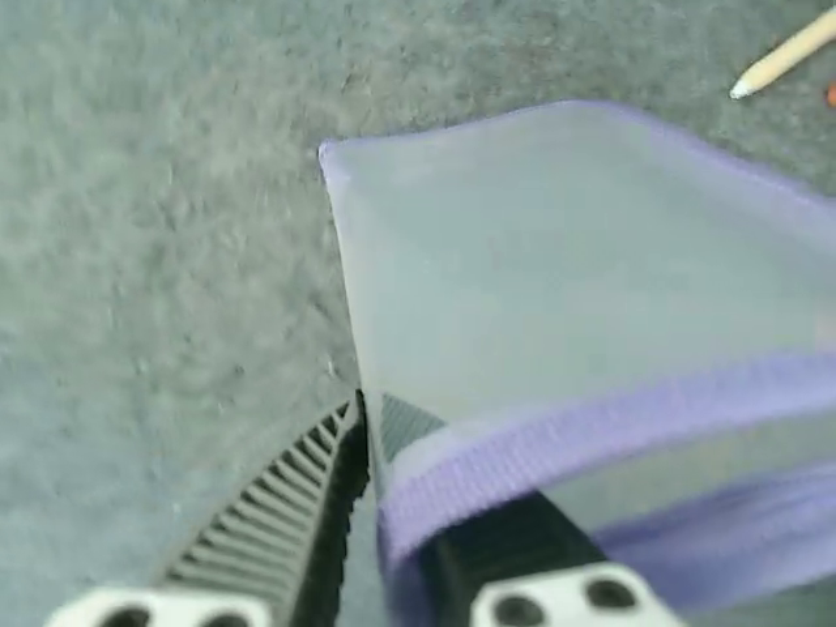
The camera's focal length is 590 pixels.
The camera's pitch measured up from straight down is 5°.
